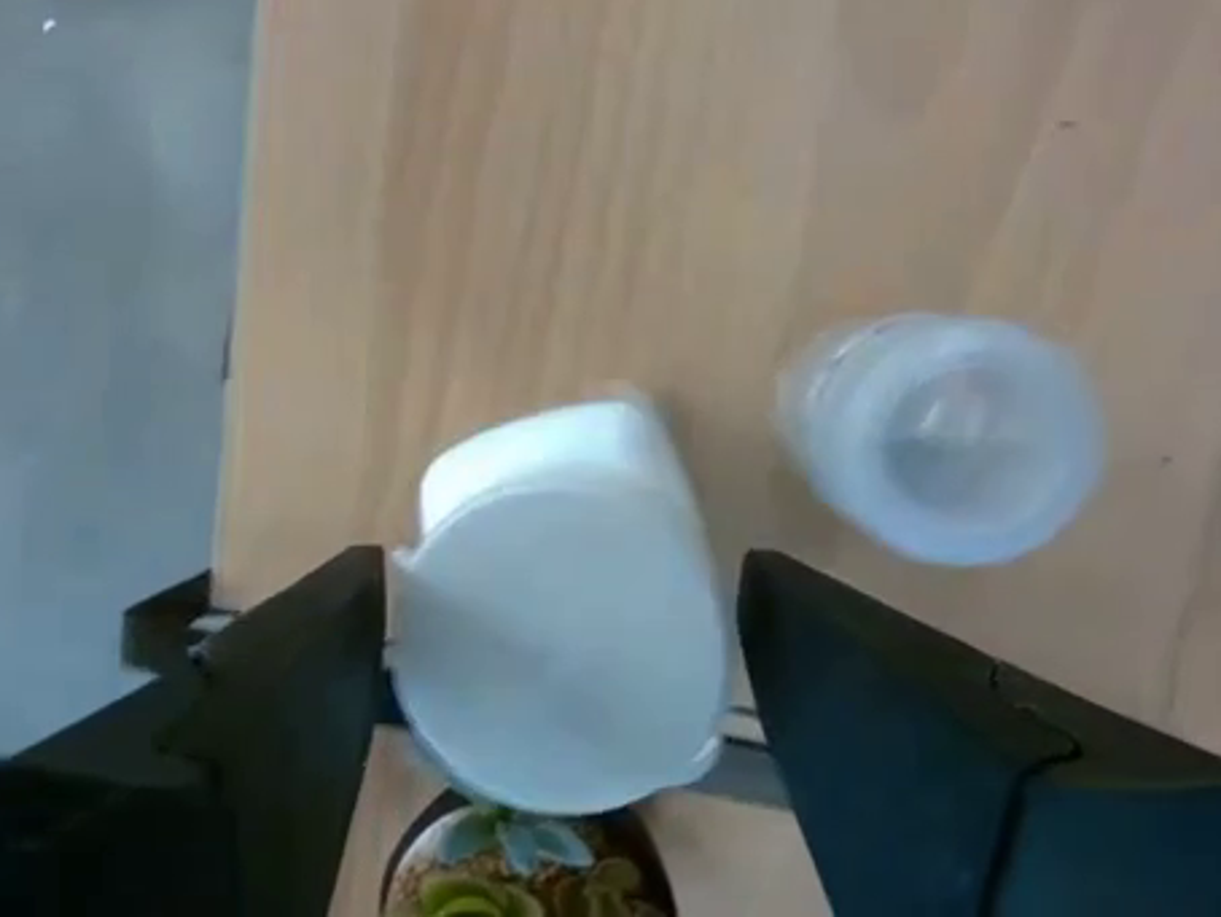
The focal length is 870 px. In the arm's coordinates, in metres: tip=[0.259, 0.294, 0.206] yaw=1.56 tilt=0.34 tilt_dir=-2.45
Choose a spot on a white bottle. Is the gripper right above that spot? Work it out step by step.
White bottle: pixel (560, 633)
Spot straight below the gripper: (581, 593)
Gap right in the image ≈ 0.000 m
Gap up in the image ≈ 0.000 m
Image right, in the arm's axes = (cos(yaw), sin(yaw)) = (cos(1.56), sin(1.56)) = (0.011, 1.000)
Image up, in the arm's axes = (-sin(yaw), cos(yaw)) = (-1.000, 0.011)
Move = gap right * image right + gap up * image up = 0.000 * (0.011, 1.000) + 0.000 * (-1.000, 0.011) = (0.000, 0.000) m
New position = tip + move = (0.259, 0.294) + (0.000, 0.000) = (0.259, 0.294) m
Distance to move = sqrt(0.000^2 + 0.000^2) = 0.000 m
Lined up (within 0.02 m)? 0.000 < 0.02, so yes
